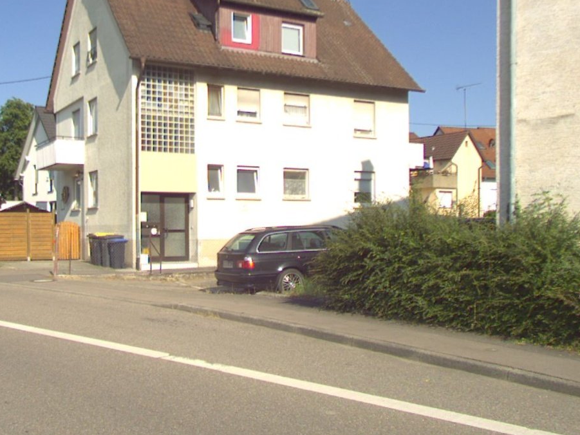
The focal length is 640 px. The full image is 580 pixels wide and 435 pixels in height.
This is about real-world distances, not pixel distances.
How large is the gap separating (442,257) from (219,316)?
3.27m

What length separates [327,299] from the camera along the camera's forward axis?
10553mm

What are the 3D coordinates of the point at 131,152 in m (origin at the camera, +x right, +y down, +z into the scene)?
(-5.08, -2.05, 20.18)

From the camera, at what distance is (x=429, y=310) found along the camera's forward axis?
9140 mm

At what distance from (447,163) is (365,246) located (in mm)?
51514

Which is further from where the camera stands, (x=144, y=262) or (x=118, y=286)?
(x=144, y=262)

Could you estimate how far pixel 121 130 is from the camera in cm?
2091

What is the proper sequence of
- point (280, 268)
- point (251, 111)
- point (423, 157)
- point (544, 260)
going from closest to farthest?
1. point (544, 260)
2. point (280, 268)
3. point (251, 111)
4. point (423, 157)

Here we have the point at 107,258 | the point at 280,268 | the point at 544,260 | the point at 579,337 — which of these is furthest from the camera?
the point at 107,258

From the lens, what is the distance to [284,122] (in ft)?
77.7

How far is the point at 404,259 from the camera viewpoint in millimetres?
9447

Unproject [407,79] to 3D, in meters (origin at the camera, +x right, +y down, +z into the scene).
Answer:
(4.49, -5.32, 26.93)

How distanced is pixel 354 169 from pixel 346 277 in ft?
51.9

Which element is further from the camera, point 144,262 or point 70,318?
point 144,262

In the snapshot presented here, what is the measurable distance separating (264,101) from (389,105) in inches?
236

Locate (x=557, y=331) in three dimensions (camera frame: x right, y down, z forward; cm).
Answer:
(284, 121, 770)

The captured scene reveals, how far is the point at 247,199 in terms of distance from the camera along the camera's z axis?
22.8m

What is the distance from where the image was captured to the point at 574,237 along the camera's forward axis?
7999 mm

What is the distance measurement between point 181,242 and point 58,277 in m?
7.09

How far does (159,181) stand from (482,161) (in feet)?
152

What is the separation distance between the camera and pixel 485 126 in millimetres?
79091

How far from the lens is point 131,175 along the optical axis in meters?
20.2

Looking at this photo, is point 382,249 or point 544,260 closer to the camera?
point 544,260
